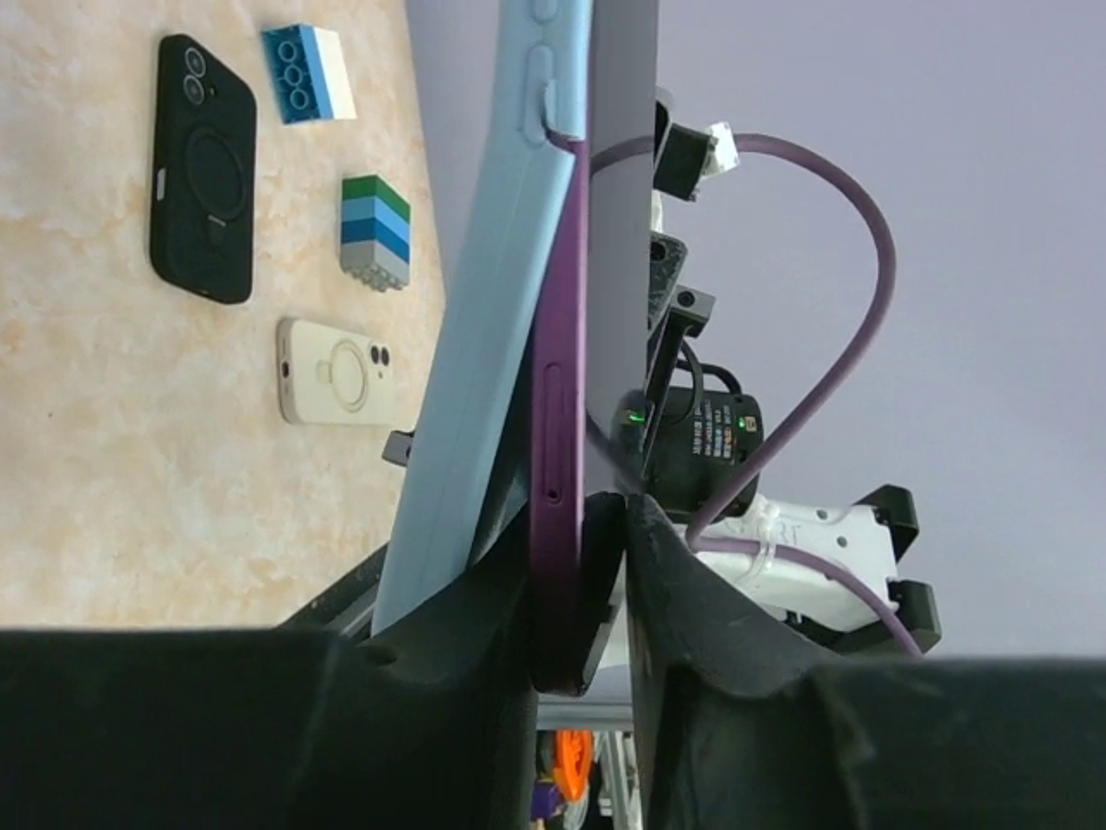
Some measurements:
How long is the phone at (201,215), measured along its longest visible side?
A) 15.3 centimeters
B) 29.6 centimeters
A
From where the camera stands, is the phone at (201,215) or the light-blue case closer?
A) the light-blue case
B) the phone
A
